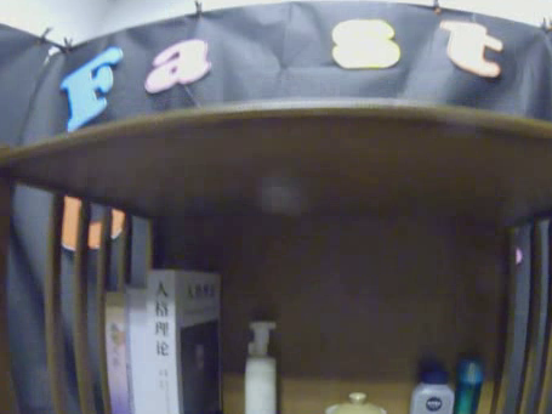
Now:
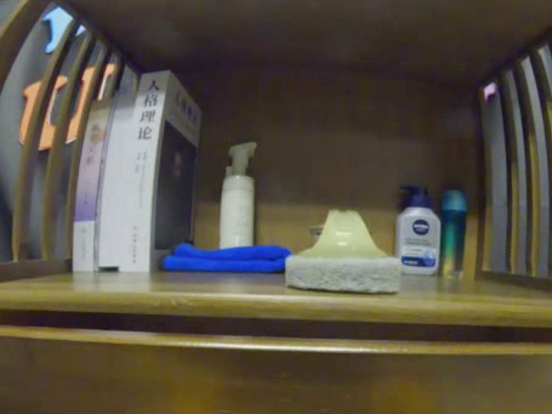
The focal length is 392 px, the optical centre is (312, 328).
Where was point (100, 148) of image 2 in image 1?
[123, 352]
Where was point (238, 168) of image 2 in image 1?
[259, 347]
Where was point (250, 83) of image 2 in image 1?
[267, 237]
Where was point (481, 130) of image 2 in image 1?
[507, 290]
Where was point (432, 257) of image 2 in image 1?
out of view
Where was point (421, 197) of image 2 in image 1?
[437, 373]
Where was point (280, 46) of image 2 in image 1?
[293, 204]
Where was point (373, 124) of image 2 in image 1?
[395, 286]
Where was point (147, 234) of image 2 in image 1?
out of view
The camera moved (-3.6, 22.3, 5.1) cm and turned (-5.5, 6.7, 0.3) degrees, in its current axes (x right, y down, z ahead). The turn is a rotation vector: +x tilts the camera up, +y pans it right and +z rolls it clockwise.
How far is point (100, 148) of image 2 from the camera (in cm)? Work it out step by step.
Match in image 1: (123, 352)
Lens distortion: too large to triangulate
Depth by eye ≈ 34.4 cm
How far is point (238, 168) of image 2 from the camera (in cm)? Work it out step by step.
Match in image 1: (259, 347)
Lens distortion: too large to triangulate
Depth by eye ≈ 48.4 cm
